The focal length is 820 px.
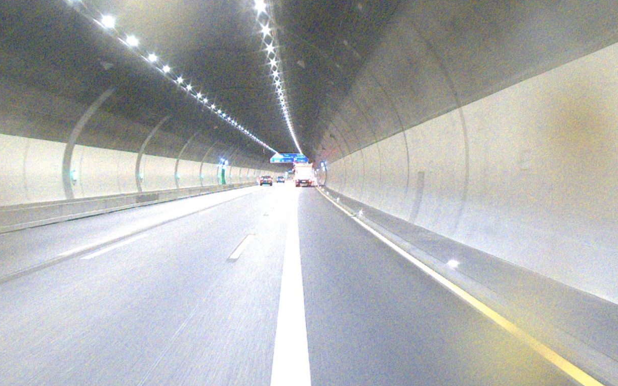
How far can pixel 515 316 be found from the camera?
9.04m

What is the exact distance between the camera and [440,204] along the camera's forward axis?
72.8 ft

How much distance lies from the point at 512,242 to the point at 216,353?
28.2 ft

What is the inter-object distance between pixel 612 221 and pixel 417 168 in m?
16.9

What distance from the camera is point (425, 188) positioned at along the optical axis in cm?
2494

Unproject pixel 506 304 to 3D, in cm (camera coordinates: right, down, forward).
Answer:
(232, 125, 962)

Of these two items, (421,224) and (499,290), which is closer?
(499,290)

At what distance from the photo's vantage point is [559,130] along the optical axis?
12.6m

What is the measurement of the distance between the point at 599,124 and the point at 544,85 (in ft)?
6.72

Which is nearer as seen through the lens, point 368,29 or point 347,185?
point 368,29

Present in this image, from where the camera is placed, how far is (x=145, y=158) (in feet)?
220

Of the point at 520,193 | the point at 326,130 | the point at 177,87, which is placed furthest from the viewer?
the point at 326,130

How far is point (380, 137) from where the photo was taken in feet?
121

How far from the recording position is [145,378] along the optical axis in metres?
6.05

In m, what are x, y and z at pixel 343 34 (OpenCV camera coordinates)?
(1.18, -5.08, 27.38)

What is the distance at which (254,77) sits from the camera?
5740cm

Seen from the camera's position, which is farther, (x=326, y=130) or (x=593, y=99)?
(x=326, y=130)

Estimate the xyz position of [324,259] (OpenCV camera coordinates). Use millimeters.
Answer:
(293, 1184, 15210)

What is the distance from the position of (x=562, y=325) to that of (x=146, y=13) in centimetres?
2894

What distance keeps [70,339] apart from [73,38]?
2789cm

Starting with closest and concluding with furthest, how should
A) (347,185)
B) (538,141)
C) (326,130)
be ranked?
1. (538,141)
2. (347,185)
3. (326,130)

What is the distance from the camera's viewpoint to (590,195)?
11088 mm

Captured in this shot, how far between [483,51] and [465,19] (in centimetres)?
68
